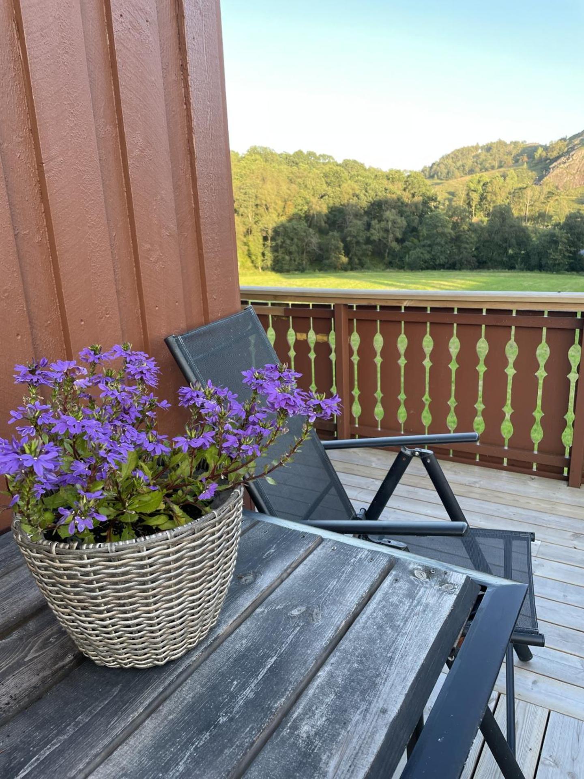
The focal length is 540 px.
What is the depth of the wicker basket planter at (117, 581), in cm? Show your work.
Edges: (12, 534), (240, 534)
Physical span ≈ 28.8 cm
Apparent span = 240 - 12 = 228 px
Distance from the camera = focal length × physical span / apparent span = 540 × 28.8 / 228 = 68.2 cm
